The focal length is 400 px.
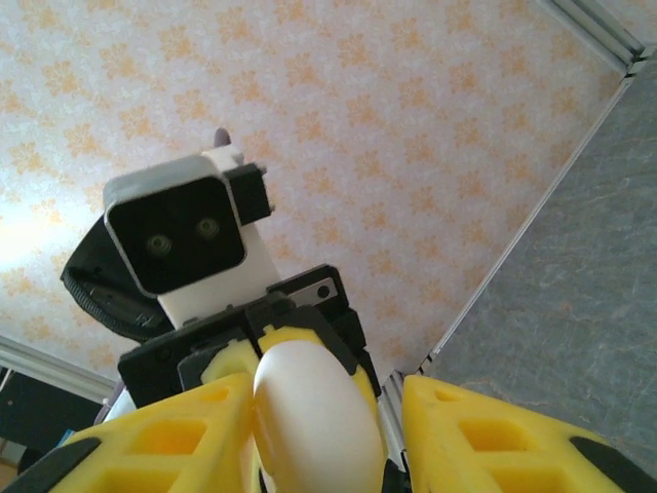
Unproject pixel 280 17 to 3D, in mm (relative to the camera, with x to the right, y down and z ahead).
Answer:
(-83, -360, 638)

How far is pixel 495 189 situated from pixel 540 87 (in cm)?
19.4

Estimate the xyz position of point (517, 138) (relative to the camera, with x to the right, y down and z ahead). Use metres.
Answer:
(0.342, -0.194, 0.736)

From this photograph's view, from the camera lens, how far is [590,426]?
17.05 inches

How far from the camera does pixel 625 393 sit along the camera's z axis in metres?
0.419

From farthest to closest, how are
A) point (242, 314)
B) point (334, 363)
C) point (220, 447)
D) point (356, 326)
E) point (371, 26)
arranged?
point (371, 26)
point (356, 326)
point (242, 314)
point (334, 363)
point (220, 447)

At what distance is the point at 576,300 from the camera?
0.528 m

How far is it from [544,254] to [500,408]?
0.627m

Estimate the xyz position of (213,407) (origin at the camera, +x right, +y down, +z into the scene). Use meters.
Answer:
(-0.022, 0.031, 0.074)

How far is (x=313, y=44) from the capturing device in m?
0.654

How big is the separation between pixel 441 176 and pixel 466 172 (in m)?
0.048

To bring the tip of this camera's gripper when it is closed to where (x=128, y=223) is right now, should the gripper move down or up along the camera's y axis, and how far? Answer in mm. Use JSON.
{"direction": "up", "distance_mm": 42}

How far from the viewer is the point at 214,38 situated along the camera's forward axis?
2.083 feet

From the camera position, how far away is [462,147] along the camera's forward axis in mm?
729

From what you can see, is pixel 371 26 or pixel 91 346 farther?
pixel 91 346

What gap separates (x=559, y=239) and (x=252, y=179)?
0.585m

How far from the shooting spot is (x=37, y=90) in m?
0.627

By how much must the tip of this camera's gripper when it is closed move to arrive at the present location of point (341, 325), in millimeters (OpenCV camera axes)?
(4, 3, 96)

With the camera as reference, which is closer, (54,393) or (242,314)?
(242,314)

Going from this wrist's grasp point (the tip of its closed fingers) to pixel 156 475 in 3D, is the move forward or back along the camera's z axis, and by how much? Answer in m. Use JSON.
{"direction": "back", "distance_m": 0.036}

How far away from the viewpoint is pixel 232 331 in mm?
161

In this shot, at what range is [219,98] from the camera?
65.9cm

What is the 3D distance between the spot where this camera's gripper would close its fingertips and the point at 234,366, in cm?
5.5

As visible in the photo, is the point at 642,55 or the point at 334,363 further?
the point at 642,55

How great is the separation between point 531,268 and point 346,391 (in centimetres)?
63.1

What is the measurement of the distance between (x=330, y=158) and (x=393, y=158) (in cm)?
11.5

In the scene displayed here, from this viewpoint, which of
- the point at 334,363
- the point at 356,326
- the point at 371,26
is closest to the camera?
the point at 334,363
